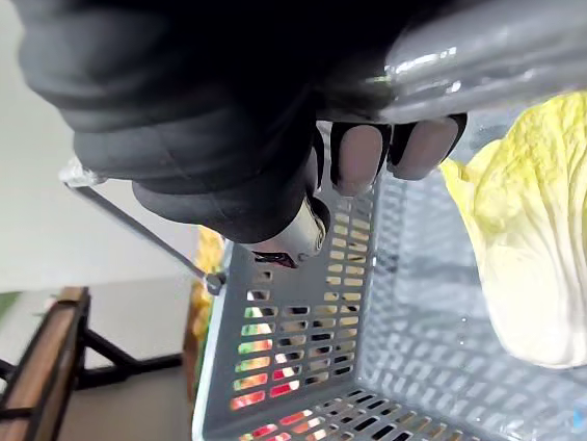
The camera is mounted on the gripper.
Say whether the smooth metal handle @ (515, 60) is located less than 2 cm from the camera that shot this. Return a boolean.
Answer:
false
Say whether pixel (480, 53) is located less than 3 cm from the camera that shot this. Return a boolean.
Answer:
false
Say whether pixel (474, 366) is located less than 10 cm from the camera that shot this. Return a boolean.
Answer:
false
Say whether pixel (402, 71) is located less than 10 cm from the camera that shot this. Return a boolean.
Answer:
true
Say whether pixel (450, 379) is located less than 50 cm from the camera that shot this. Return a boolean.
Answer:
true
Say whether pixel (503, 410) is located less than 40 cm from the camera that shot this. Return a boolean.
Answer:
true
